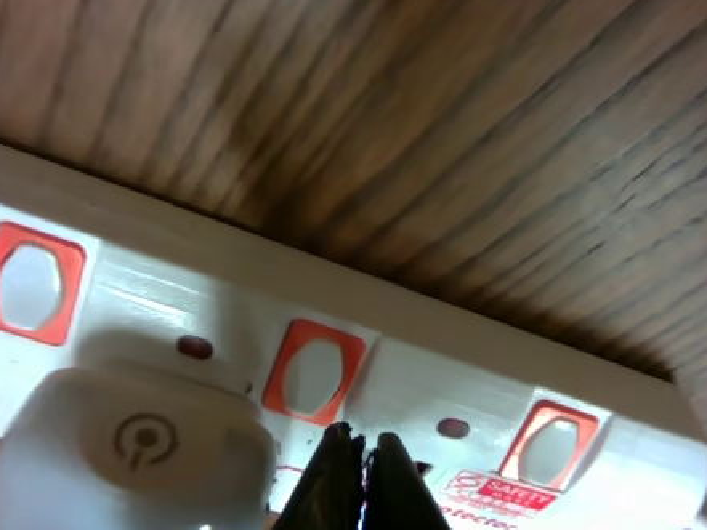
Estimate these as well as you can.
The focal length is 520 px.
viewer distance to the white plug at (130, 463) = 7.9 centimeters.
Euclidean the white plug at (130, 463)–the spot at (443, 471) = 6.6 centimeters.
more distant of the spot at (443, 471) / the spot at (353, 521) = The spot at (443, 471).
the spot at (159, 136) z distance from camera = 10.1 centimeters.
